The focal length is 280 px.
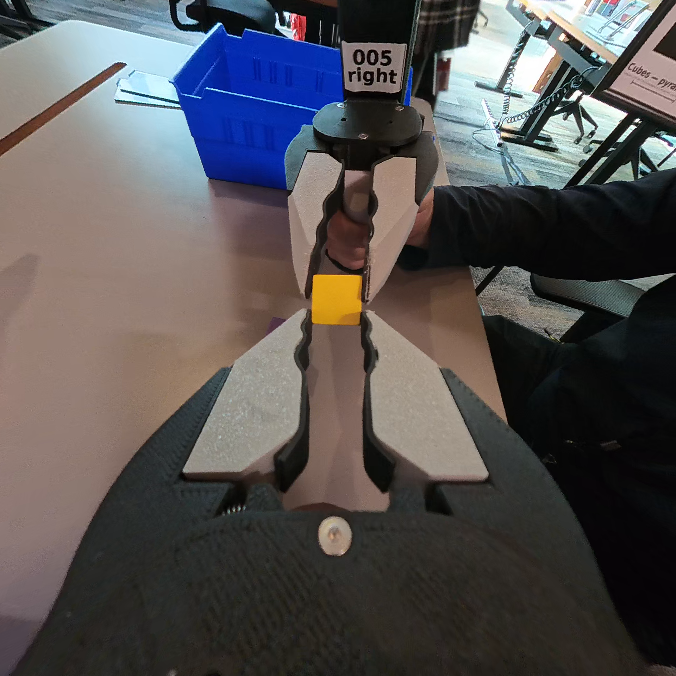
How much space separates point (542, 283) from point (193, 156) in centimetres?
58.2

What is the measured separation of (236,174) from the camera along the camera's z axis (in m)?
0.366

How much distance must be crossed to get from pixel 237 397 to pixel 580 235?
42.7cm

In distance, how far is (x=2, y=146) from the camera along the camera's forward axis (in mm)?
344

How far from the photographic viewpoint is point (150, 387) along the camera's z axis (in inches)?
8.90

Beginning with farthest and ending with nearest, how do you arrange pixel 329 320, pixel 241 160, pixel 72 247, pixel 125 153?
pixel 125 153 > pixel 241 160 > pixel 72 247 > pixel 329 320

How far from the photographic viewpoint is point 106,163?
0.358 metres

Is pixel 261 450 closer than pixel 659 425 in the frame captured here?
Yes

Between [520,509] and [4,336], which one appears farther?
[4,336]

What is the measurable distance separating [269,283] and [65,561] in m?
0.247

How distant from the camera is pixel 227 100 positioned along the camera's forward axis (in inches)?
11.50

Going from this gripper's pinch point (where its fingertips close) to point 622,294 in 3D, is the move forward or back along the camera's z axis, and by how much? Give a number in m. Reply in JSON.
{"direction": "forward", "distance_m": 0.337}

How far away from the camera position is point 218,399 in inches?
3.20

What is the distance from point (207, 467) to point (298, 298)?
24.2 cm

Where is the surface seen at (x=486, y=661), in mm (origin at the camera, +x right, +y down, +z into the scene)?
(20, 43, 38)

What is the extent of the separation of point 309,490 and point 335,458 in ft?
0.094

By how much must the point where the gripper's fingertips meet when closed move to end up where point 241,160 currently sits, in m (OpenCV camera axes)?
(-0.118, -0.204, 0.196)

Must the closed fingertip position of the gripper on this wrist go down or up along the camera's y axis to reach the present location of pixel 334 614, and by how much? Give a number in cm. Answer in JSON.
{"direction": "down", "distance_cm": 5.5}

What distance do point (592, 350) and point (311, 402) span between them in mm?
387

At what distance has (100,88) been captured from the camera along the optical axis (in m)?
0.449

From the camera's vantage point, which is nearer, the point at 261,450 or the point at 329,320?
the point at 261,450

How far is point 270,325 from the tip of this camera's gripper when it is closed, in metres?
0.136

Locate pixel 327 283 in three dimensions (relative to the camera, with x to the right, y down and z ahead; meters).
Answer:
(-0.005, -0.028, 0.143)

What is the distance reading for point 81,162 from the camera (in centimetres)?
35.2

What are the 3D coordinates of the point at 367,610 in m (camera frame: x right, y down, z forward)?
(0.004, 0.040, 0.042)

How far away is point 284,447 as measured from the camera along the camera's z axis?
6.9 centimetres

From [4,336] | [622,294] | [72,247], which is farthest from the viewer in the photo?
[622,294]
